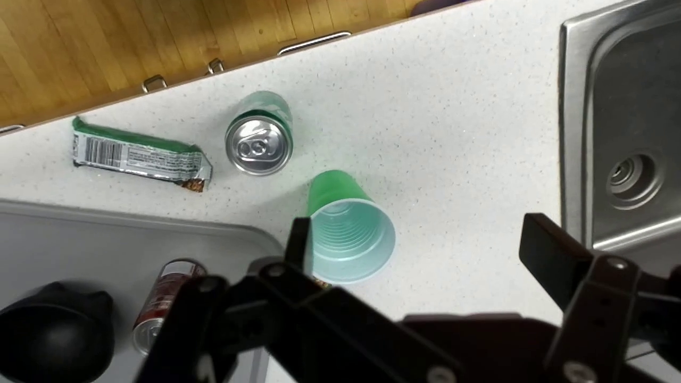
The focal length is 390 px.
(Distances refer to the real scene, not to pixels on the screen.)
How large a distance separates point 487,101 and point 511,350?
40.8cm

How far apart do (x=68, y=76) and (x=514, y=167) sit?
49.29 inches

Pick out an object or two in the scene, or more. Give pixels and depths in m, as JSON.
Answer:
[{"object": "green cup", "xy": [351, 240], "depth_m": 0.422}]

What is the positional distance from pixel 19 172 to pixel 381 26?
404 millimetres

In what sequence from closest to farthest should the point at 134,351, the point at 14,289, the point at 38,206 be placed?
the point at 38,206 < the point at 14,289 < the point at 134,351

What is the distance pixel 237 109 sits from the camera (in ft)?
1.34

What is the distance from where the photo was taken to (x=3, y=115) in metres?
1.15

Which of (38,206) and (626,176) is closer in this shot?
(38,206)

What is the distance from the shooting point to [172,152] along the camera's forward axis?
39.4 cm

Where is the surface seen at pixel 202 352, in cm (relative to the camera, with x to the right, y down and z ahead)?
(-3.1, 3.6, 8.4)

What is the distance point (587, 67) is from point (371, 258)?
0.34m

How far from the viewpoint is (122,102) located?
39.0cm

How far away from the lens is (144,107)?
1.292 feet

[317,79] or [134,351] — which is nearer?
[317,79]

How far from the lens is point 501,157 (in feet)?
1.57

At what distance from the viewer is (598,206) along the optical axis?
69.9 centimetres

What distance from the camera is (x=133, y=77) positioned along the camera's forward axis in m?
1.17

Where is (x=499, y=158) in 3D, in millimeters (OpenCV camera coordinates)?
(191, -35, 478)
